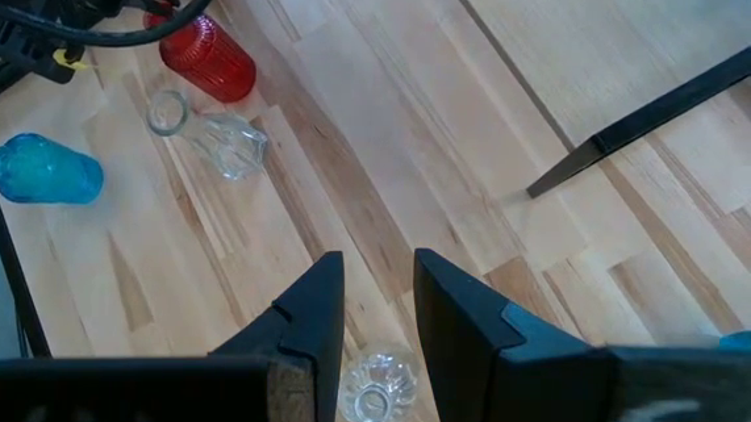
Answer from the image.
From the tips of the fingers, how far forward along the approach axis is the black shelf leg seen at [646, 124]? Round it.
0.11 meters
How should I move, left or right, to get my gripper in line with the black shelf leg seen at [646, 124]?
right
